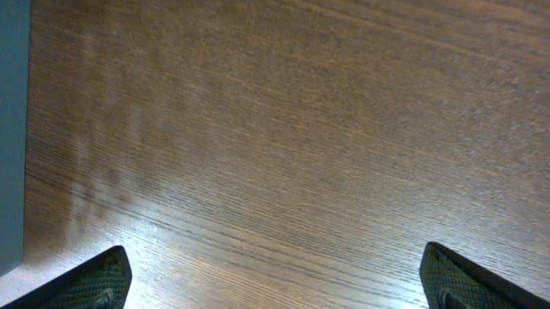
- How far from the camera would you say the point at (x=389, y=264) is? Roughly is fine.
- It's roughly 19 centimeters from the lens.
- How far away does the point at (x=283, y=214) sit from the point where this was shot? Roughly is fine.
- I'd estimate 19 centimeters.
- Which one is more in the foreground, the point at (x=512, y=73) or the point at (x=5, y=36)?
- Pretty sure it's the point at (x=512, y=73).
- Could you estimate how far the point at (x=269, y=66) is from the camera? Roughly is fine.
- Maybe 17 centimeters.
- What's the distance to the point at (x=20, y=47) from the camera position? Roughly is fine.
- 20 centimeters.
